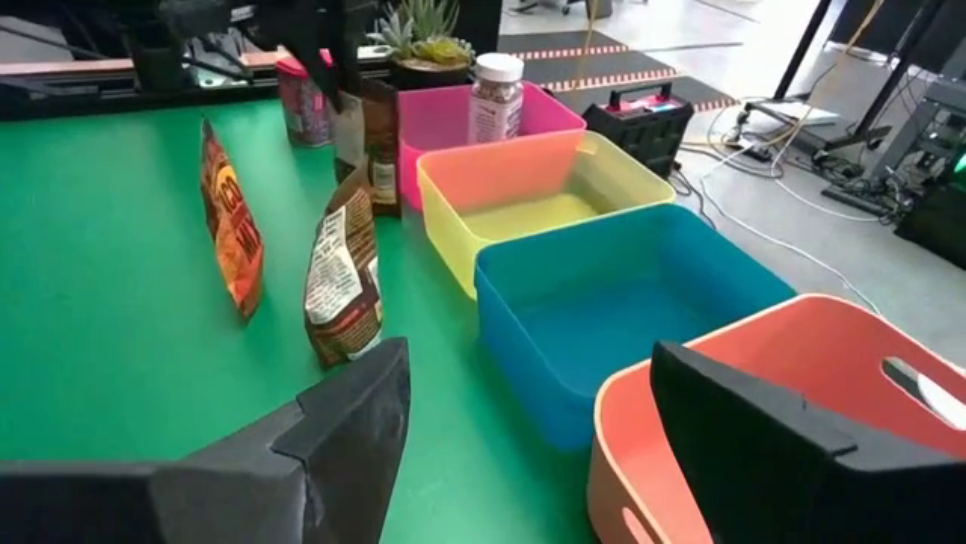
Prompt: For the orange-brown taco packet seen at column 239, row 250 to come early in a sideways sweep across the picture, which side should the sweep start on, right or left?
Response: left

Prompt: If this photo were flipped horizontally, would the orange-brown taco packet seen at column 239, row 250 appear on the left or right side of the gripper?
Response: right

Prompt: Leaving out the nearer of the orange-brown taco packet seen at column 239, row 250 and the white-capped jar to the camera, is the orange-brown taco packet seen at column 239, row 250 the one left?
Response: no

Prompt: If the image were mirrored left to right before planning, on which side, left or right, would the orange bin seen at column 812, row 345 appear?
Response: left

